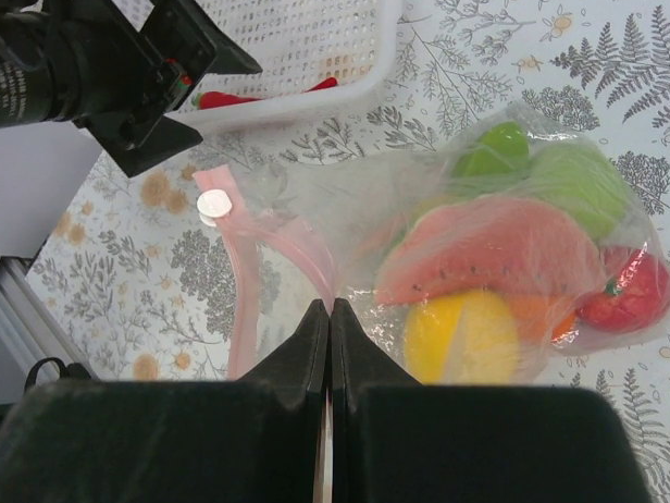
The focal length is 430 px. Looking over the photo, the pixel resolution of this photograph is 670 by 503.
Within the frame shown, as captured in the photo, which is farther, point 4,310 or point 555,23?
point 4,310

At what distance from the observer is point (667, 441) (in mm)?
311

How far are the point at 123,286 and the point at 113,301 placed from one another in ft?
0.075

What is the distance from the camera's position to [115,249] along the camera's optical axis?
0.543 m

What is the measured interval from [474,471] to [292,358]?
6.5 cm

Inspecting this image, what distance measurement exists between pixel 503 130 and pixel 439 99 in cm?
8.4

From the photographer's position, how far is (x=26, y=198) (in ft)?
1.916

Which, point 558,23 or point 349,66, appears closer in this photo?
point 558,23

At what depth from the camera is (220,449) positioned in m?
0.031

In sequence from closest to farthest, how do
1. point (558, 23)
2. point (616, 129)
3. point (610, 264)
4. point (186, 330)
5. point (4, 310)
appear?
point (610, 264)
point (616, 129)
point (558, 23)
point (186, 330)
point (4, 310)

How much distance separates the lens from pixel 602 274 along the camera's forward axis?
0.925 feet

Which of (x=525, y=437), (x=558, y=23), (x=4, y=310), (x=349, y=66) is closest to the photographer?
(x=525, y=437)

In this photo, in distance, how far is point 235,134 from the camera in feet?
1.634

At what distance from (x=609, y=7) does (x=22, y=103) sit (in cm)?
45.0

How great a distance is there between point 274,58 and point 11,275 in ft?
1.626

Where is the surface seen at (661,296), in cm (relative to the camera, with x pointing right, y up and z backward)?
(21.2, -2.9, -27.4)

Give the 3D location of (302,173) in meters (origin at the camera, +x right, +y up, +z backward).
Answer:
(-0.034, 0.082, -0.453)

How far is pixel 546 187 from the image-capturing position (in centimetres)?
31.6

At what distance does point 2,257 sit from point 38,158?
0.171m

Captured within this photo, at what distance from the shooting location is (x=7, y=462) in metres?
0.030

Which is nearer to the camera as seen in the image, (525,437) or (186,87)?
(525,437)

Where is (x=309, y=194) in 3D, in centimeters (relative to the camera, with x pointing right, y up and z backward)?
(-2.6, 5.8, -43.9)

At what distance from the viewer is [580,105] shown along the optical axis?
0.366 meters
